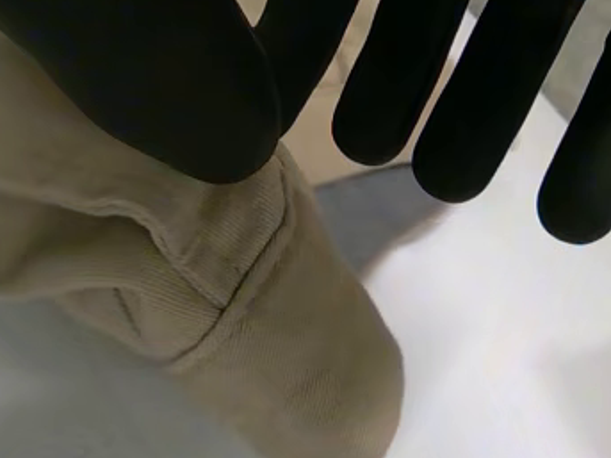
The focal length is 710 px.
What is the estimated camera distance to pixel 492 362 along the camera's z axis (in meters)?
0.300

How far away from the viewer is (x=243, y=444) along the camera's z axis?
20.3cm

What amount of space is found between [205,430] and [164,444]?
0.54 inches

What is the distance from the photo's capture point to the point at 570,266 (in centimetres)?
41.6

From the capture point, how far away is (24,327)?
189 mm

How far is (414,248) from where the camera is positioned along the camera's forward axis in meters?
0.321

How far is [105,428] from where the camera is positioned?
183 mm

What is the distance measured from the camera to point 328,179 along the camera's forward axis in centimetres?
31.3

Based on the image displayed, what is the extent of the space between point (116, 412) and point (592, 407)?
233 mm

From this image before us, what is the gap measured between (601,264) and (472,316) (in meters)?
0.179

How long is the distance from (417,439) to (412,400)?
0.051 feet

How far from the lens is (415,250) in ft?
1.053

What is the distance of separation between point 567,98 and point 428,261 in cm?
38.3

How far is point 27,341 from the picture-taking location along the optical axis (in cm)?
18.7

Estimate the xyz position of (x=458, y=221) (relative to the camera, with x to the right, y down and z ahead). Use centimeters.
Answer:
(8.1, -0.4, 36.5)

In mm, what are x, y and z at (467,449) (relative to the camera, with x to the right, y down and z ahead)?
(60, 81, 255)

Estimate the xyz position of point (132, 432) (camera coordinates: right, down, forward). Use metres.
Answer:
(-0.044, 0.053, 0.186)
